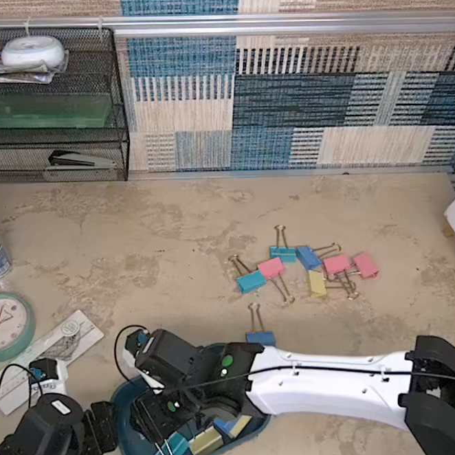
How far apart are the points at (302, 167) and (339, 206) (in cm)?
14.4
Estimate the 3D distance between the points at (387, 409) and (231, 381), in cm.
18.1
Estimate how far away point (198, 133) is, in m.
1.19
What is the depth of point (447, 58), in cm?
105.1
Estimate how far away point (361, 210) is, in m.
1.17
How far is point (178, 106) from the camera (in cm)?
112.8
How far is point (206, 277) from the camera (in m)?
1.05
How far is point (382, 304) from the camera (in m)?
1.01
